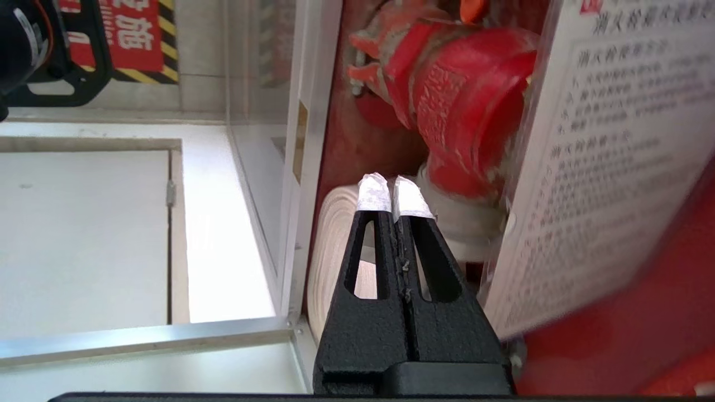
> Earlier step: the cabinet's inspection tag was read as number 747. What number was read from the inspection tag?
Number 747
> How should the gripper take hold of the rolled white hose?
Grip the roll firmly, keeping it coiled
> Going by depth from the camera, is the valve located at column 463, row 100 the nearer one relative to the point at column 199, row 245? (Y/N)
Y.
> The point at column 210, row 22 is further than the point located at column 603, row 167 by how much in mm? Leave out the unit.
1191
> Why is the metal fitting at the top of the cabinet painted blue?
It isn't blue; the fitting is painted red.
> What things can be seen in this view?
Red hydrant valve, rolled white hose, printed instruction sheet, cabinet door, black gripper
